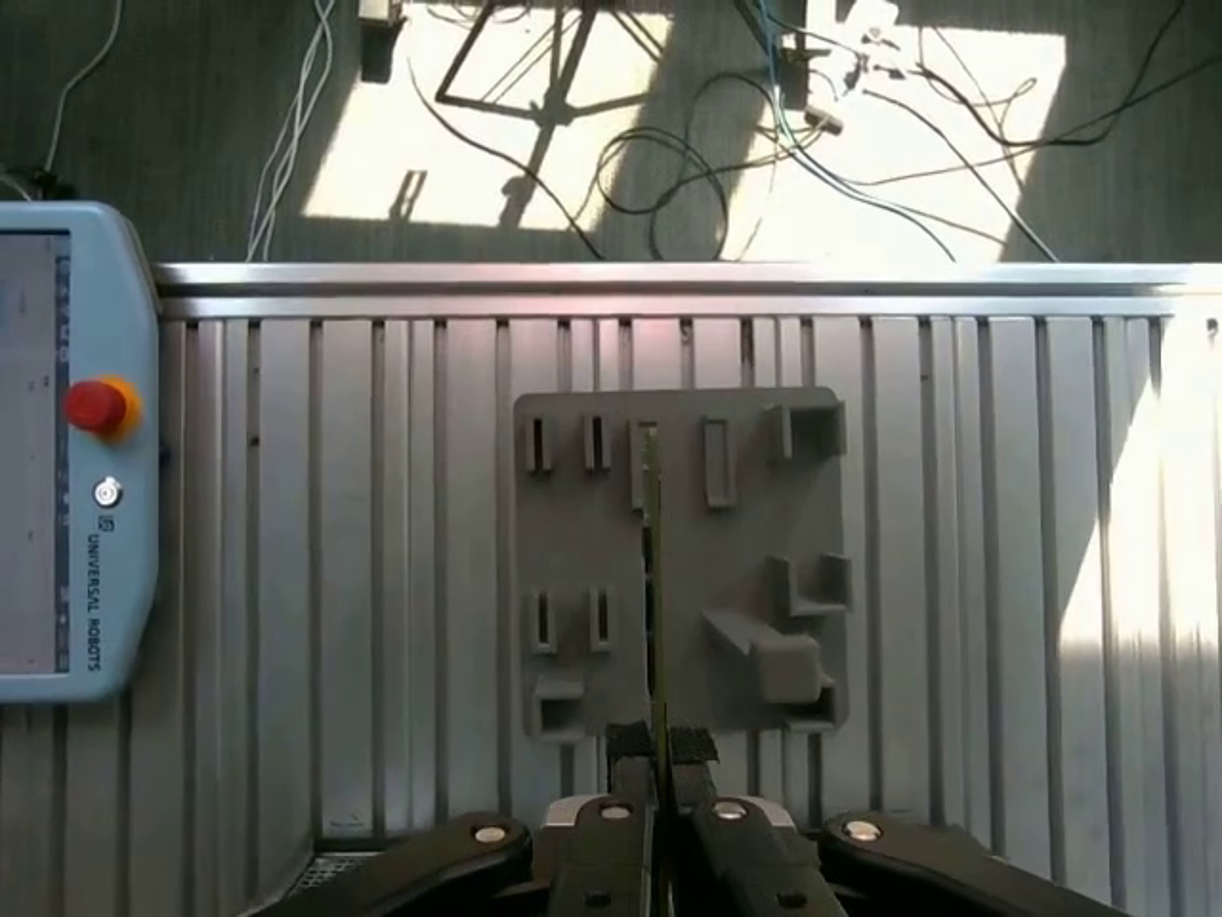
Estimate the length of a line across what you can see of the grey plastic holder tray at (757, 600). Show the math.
Real span ≈ 20.1 cm
Opposite edges: (515, 570), (845, 556)
Apparent span = √((845 - 515)² + (570 - 556)²) = 330 px
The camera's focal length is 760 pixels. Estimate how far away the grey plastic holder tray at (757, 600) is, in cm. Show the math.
Depth = focal length × real span / apparent span = 760 × 20.1 / 330 = 46.3 cm
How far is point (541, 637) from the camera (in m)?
0.458
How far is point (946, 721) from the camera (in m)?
0.484
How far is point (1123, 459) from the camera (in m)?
0.495
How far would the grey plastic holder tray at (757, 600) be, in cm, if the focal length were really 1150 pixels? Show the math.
Depth = focal length × real span / apparent span = 1150 × 20.1 / 330 = 70.0 cm
